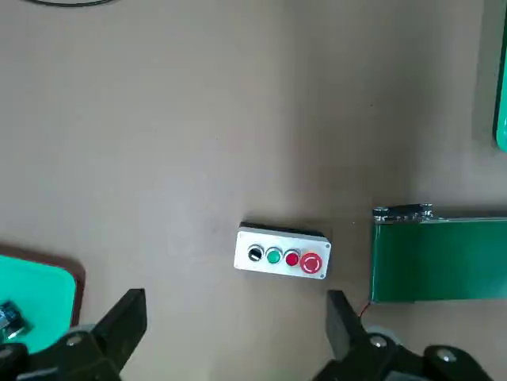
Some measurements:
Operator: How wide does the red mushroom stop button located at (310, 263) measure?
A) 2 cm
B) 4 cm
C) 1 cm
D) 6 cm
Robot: B
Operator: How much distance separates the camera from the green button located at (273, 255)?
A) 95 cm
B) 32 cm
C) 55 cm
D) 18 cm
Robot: C
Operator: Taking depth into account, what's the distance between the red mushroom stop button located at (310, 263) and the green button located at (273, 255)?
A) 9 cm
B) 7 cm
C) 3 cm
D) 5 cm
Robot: B
